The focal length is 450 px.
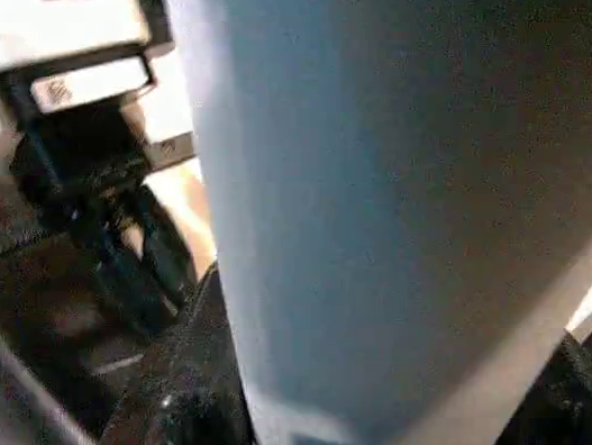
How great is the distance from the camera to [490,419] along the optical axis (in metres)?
0.067

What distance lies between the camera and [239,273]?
0.059 m

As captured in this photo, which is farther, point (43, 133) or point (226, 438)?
point (43, 133)

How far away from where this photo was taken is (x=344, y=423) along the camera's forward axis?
0.212 ft

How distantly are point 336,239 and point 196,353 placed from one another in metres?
0.034

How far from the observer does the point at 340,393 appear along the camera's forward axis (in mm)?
61

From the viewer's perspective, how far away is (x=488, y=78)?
0.129ft

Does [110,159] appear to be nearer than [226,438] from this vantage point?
No

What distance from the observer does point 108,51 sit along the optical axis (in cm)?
18.7

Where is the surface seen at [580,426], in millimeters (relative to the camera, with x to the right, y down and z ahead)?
(42, 30, 62)

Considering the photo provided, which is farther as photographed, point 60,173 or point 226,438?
point 60,173

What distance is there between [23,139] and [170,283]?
3.55 inches

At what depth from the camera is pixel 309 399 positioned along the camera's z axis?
64mm

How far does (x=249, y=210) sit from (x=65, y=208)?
0.637 ft

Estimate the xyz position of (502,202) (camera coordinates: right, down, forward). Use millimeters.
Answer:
(22, -2, 45)

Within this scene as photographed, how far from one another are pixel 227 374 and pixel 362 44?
0.051 metres

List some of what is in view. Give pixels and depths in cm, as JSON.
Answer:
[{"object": "leg", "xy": [409, 209], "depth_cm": 4.5}]

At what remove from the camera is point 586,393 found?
0.206 ft
